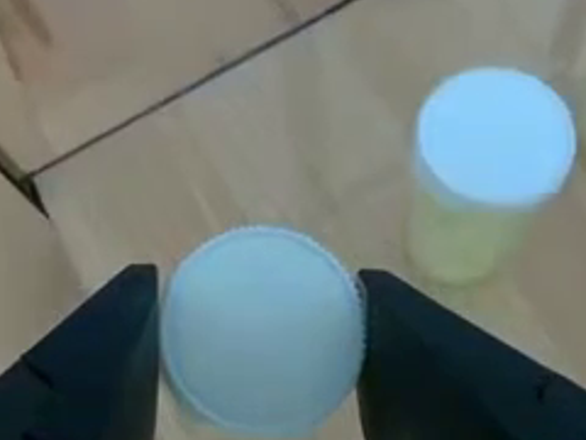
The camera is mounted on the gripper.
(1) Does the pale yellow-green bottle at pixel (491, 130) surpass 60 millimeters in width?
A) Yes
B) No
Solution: B
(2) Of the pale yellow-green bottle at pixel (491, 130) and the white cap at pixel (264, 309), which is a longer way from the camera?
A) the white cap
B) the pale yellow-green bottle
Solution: B
